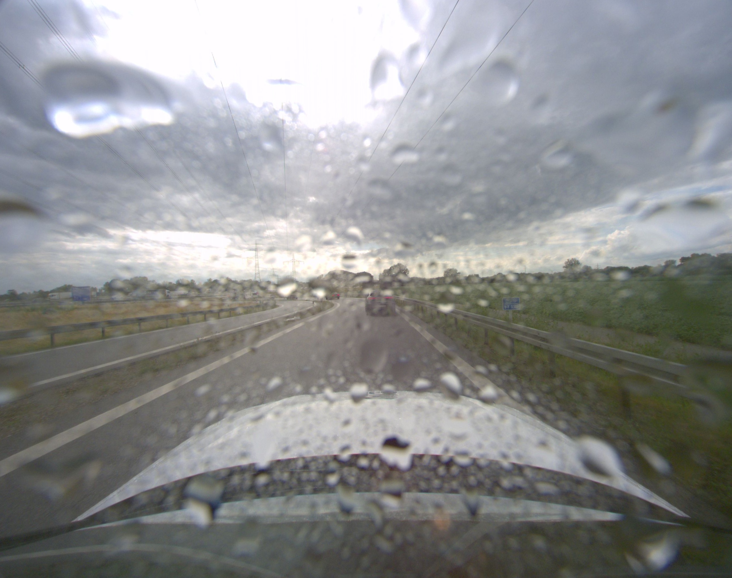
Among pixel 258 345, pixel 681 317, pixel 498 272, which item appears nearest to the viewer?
pixel 498 272

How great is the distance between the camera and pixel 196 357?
263 inches

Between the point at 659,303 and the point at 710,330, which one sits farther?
the point at 659,303

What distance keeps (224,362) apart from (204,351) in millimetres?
1523

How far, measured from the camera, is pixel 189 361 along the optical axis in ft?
20.3

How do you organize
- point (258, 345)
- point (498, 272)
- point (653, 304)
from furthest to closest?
1. point (653, 304)
2. point (258, 345)
3. point (498, 272)

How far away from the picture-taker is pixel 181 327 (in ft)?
53.2

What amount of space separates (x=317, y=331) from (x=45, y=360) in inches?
297

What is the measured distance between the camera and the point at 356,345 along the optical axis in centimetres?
734

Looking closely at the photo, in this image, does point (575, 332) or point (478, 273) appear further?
point (575, 332)

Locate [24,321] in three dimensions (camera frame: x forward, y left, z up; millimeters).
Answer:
(25396, 32143, -3109)

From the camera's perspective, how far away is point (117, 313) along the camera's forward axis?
130 feet

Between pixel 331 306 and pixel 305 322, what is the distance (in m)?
17.9

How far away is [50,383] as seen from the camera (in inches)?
206

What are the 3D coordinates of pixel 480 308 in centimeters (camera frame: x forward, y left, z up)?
(1353, -541, -101)

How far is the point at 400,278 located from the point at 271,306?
2338cm

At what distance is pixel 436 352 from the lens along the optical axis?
21.8 feet

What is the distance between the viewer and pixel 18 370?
21.2ft

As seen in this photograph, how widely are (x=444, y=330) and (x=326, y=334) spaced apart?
13.5 ft

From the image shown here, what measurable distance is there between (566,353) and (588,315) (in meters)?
22.6

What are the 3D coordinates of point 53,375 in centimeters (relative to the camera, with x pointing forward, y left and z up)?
(542, 628, -172)

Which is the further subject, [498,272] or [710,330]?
[710,330]

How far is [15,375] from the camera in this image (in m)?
5.99
